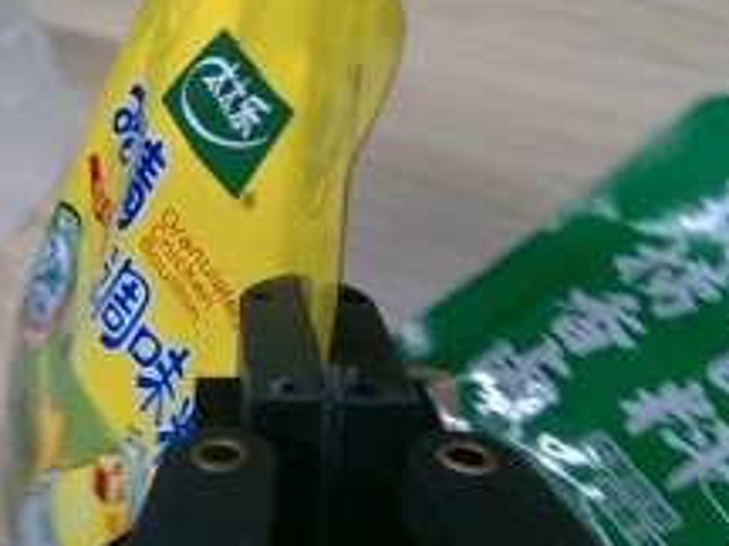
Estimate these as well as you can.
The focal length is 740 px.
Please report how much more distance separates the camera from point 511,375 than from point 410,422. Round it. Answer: 5 inches
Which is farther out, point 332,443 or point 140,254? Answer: point 140,254
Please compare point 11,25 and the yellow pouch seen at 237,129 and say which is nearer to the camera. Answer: the yellow pouch seen at 237,129
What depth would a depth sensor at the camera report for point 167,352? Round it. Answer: 5 inches
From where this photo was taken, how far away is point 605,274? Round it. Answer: 9 inches
